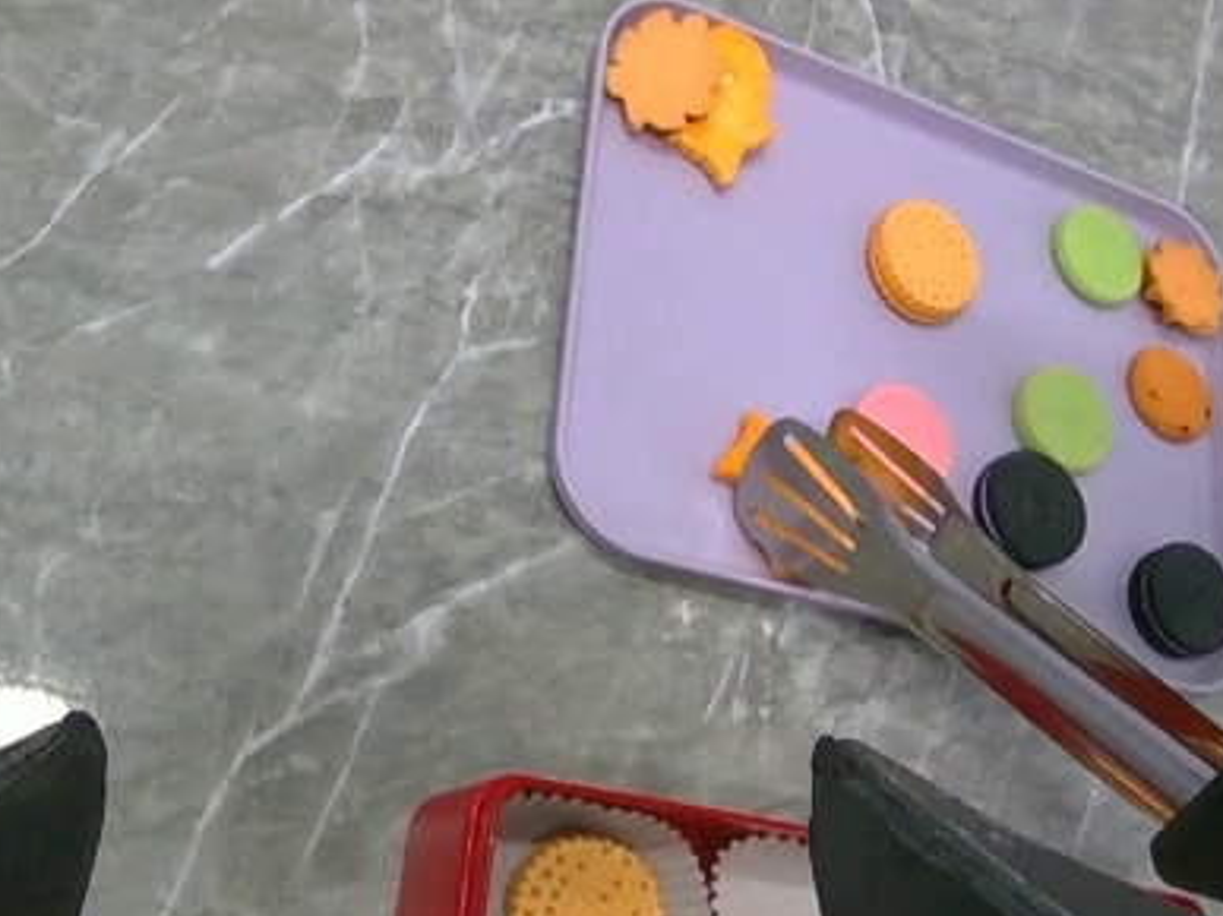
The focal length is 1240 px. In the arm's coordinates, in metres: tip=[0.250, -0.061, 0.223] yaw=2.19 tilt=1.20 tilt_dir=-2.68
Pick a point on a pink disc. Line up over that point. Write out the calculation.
Pink disc: pixel (895, 405)
Spot straight below the gripper: (185, 872)
Error right in the picture ≈ 0.242 m
Error up in the picture ≈ 0.180 m
Picture right, in the arm's axes = (cos(yaw), sin(yaw)) = (cos(2.19), sin(2.19)) = (-0.580, 0.814)
Picture up, in the arm's axes = (-sin(yaw), cos(yaw)) = (-0.814, -0.580)
Move = error right × picture right + error up × picture up = 0.242 × (-0.580, 0.814) + 0.180 × (-0.814, -0.580) = (-0.287, 0.093) m
Goal = tip + move = (0.250, -0.061) + (-0.287, 0.093) = (-0.037, 0.032) m
Length of the move = √((-0.287)² + 0.093²) = 0.302 m
Lined up already (within 0.02 m)? 0.302 ≥ 0.02, so no
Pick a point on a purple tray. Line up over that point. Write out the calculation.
Purple tray: pixel (718, 304)
Spot straight below the gripper: (185, 872)
Error right in the picture ≈ 0.170 m
Error up in the picture ≈ 0.208 m
Picture right, in the arm's axes = (cos(yaw), sin(yaw)) = (cos(2.19), sin(2.19)) = (-0.580, 0.814)
Picture up, in the arm's axes = (-sin(yaw), cos(yaw)) = (-0.814, -0.580)
Move = error right × picture right + error up × picture up = 0.170 × (-0.580, 0.814) + 0.208 × (-0.814, -0.580) = (-0.268, 0.018) m
Goal = tip + move = (0.250, -0.061) + (-0.268, 0.018) = (-0.018, -0.043) m
Length of the move = √((-0.268)² + 0.018²) = 0.269 m
Lined up already (within 0.02 m)? 0.269 ≥ 0.02, so no
